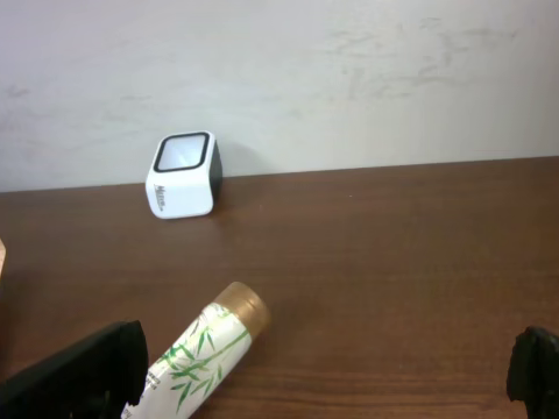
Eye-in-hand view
the tube near 199,360 horizontal side vs hand - Left
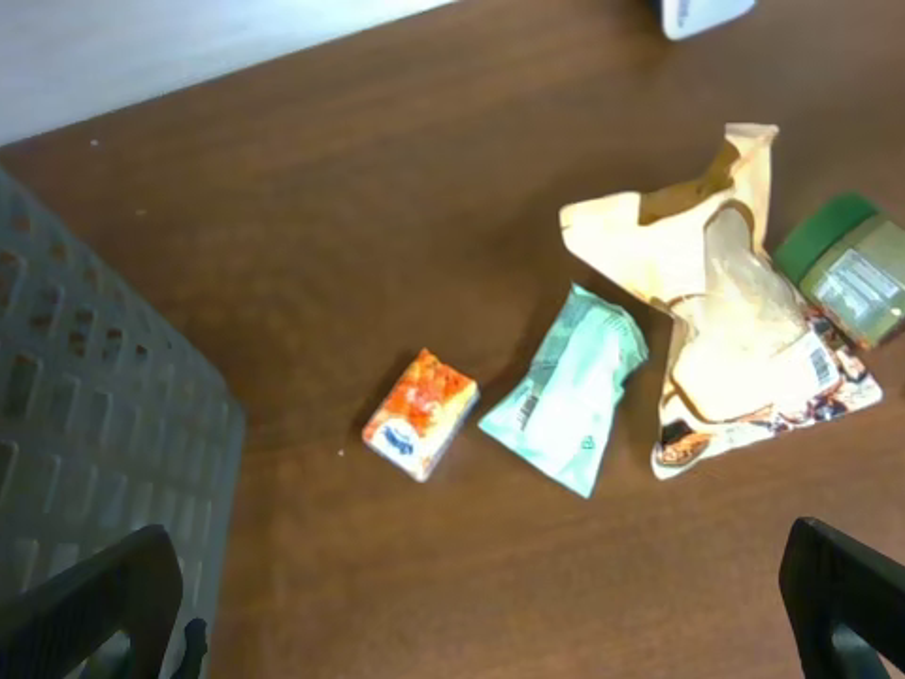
the green lid near 849,208 horizontal side vs hand - Right
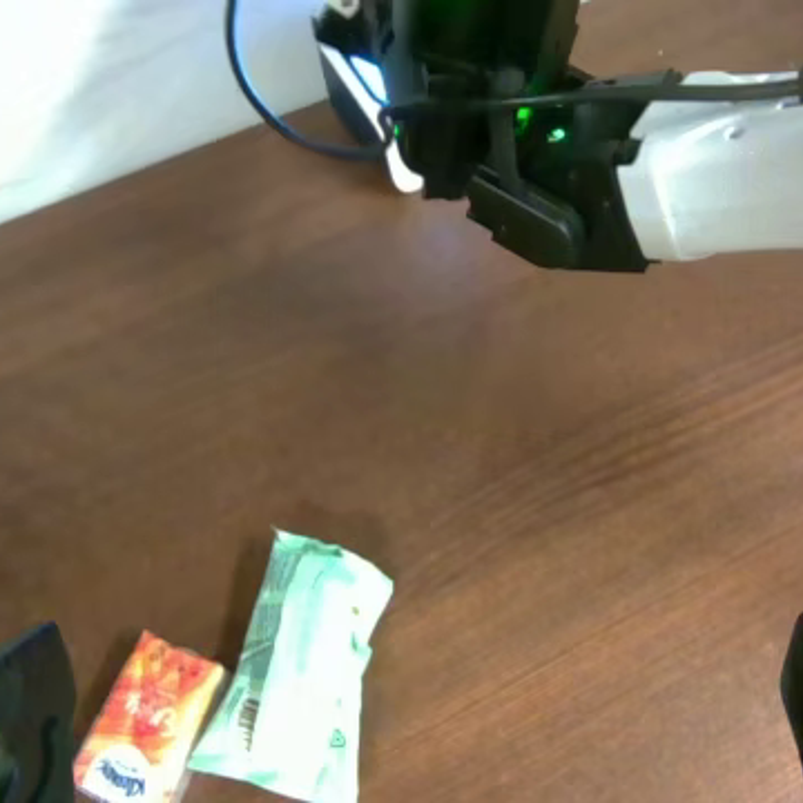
the pale green packet near 279,743 horizontal side vs hand - Left
